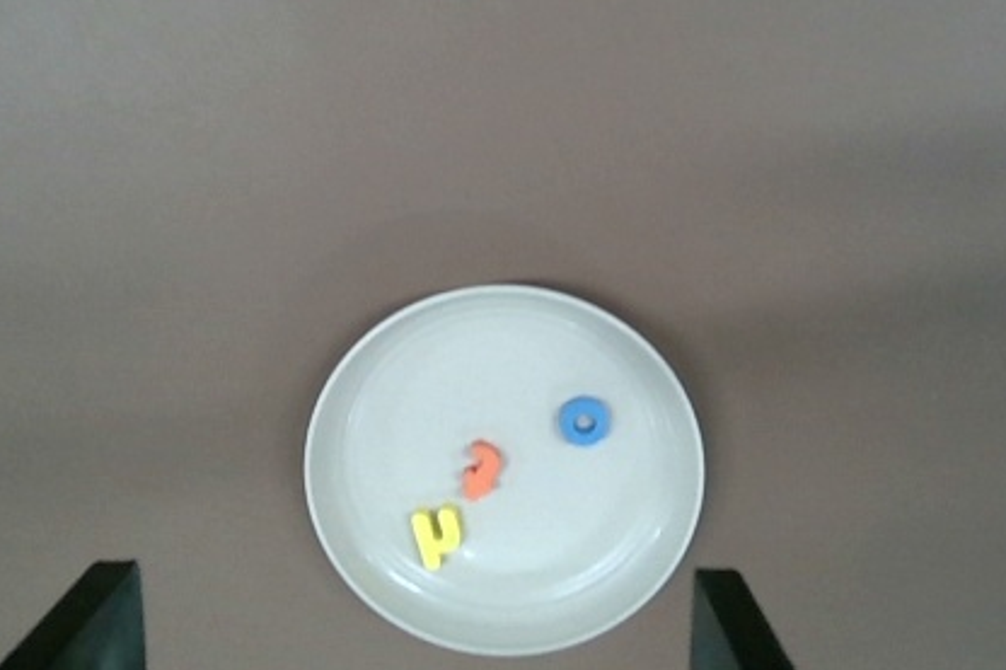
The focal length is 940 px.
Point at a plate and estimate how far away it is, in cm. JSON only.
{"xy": [554, 535], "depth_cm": 49.0}
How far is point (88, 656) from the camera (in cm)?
12.9
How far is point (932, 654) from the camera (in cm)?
49.5
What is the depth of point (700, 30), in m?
0.436
